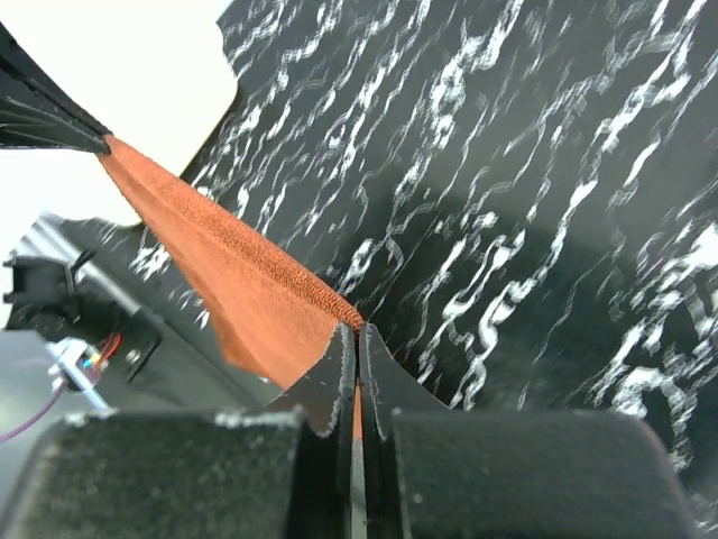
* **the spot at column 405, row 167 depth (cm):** 55.4
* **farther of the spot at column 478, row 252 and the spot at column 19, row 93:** spot at column 478, row 252
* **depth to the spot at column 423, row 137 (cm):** 56.2
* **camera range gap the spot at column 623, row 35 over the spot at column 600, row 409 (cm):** 12.4
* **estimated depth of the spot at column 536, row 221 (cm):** 47.4
